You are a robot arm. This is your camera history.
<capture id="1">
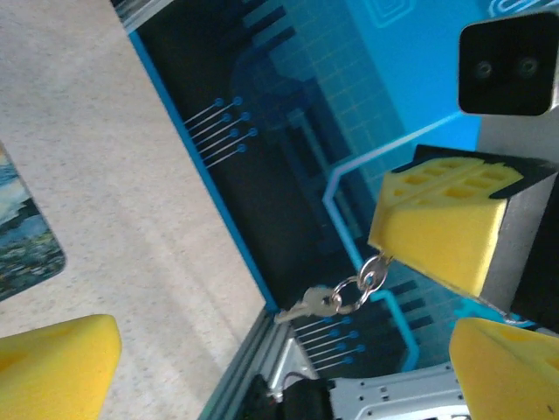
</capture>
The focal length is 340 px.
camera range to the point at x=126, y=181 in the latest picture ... 497 millimetres
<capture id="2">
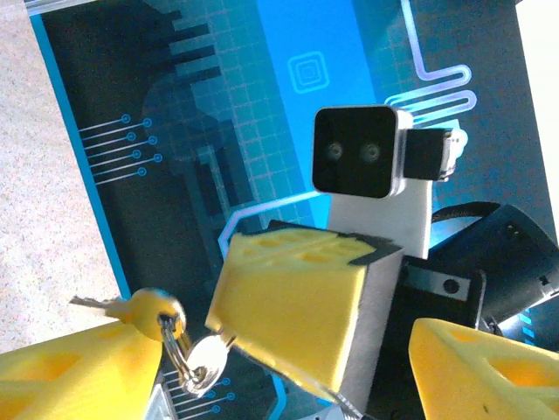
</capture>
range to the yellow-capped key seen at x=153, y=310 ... 77 millimetres
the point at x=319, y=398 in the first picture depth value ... 434 millimetres
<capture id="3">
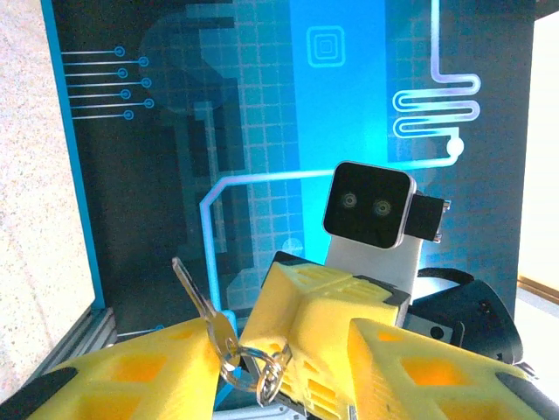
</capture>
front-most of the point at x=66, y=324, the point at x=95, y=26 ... the point at x=66, y=324
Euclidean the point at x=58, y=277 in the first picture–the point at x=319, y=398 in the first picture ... 340 millimetres
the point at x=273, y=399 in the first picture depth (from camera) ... 566 millimetres
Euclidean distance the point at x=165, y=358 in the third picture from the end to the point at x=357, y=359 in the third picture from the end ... 506 millimetres
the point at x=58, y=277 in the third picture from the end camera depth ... 342 millimetres
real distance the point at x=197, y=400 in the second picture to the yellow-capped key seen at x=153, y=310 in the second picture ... 788 millimetres
